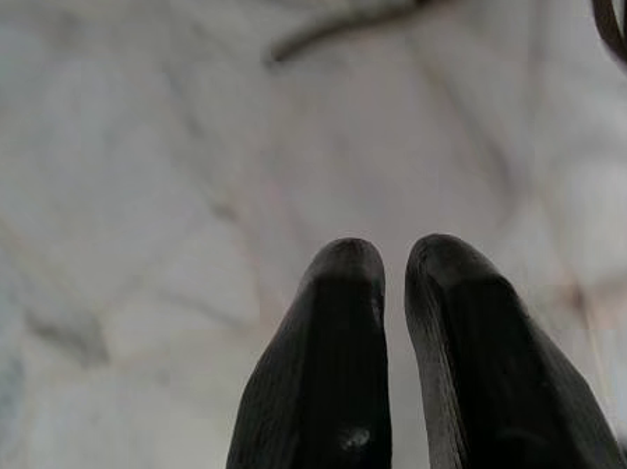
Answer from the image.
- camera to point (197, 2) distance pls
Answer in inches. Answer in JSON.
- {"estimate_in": 34.3}
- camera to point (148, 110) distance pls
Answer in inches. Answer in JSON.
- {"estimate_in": 33.4}
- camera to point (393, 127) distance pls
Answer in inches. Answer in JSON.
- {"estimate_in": 32.0}
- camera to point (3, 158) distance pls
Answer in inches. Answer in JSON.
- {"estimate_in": 33.7}
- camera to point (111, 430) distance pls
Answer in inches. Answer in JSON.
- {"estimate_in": 28.1}
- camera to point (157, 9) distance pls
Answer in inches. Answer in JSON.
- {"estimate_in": 34.5}
